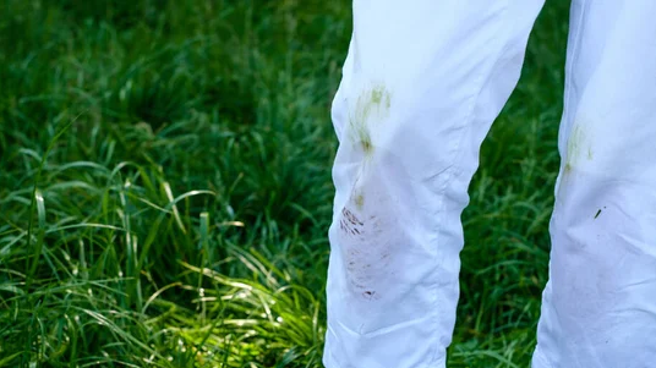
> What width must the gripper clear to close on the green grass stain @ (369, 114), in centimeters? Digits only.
3
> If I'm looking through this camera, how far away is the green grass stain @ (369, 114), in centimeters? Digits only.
166
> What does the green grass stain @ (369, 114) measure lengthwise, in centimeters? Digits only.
8
